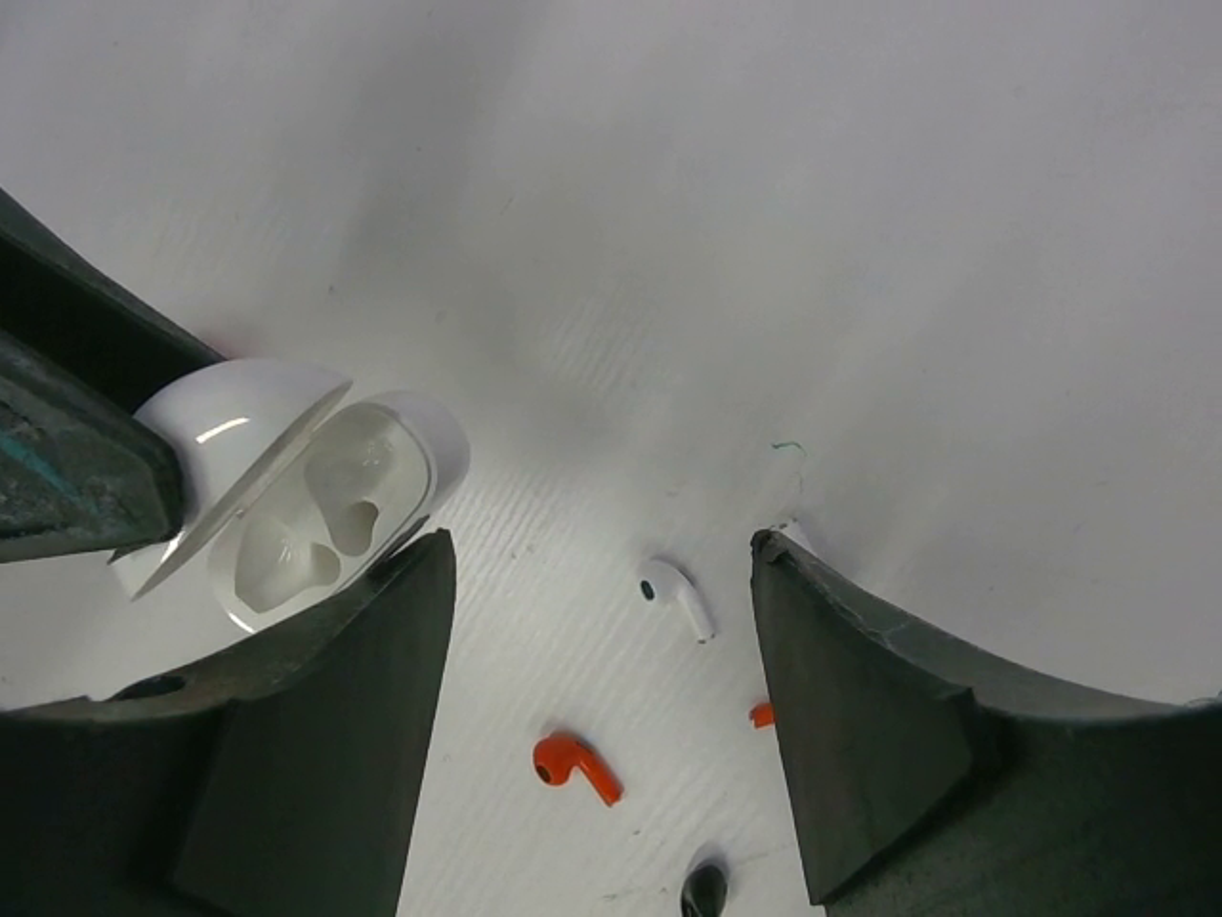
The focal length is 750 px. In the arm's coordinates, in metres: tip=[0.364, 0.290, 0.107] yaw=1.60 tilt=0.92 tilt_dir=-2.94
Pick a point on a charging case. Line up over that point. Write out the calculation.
Charging case: at (302, 491)
Going straight down, the gripper lands at: (665, 515)
Gap right in the image ≈ -0.038 m
Gap up in the image ≈ 0.012 m
Image right, in the arm's axes = (cos(yaw), sin(yaw)) = (cos(1.60), sin(1.60)) = (-0.029, 1.000)
Image up, in the arm's axes = (-sin(yaw), cos(yaw)) = (-1.000, -0.029)
Move = gap right × image right + gap up × image up = -0.038 × (-0.029, 1.000) + 0.012 × (-1.000, -0.029) = (-0.011, -0.038) m
New position = tip + move = (0.364, 0.290) + (-0.011, -0.038) = (0.353, 0.252) m
Length of the move = √((-0.011)² + (-0.038)²) = 0.040 m
Already lined up (within 0.02 m)? 0.040 ≥ 0.02, so no
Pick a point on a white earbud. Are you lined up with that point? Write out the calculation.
White earbud: at (663, 583)
Going straight down, the gripper lands at: (665, 515)
Gap right in the image ≈ -0.001 m
Gap up in the image ≈ -0.021 m
Image right, in the arm's axes = (cos(yaw), sin(yaw)) = (cos(1.60), sin(1.60)) = (-0.029, 1.000)
Image up, in the arm's axes = (-sin(yaw), cos(yaw)) = (-1.000, -0.029)
Move = gap right × image right + gap up × image up = -0.001 × (-0.029, 1.000) + (-0.021) × (-1.000, -0.029) = (0.021, 0.000) m
New position = tip + move = (0.364, 0.290) + (0.021, 0.000) = (0.385, 0.290) m
Length of the move = √(0.021² + 0.000²) = 0.021 m
Lined up (within 0.02 m)? 0.021 ≥ 0.02, so no
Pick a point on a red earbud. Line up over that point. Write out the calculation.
Red earbud: at (562, 753)
Going straight down, the gripper lands at: (665, 515)
Gap right in the image ≈ -0.033 m
Gap up in the image ≈ -0.078 m
Image right, in the arm's axes = (cos(yaw), sin(yaw)) = (cos(1.60), sin(1.60)) = (-0.029, 1.000)
Image up, in the arm's axes = (-sin(yaw), cos(yaw)) = (-1.000, -0.029)
Move = gap right × image right + gap up × image up = -0.033 × (-0.029, 1.000) + (-0.078) × (-1.000, -0.029) = (0.079, -0.031) m
New position = tip + move = (0.364, 0.290) + (0.079, -0.031) = (0.443, 0.259) m
Length of the move = √(0.079² + (-0.031)²) = 0.085 m
Already lined up (within 0.02 m)? 0.085 ≥ 0.02, so no
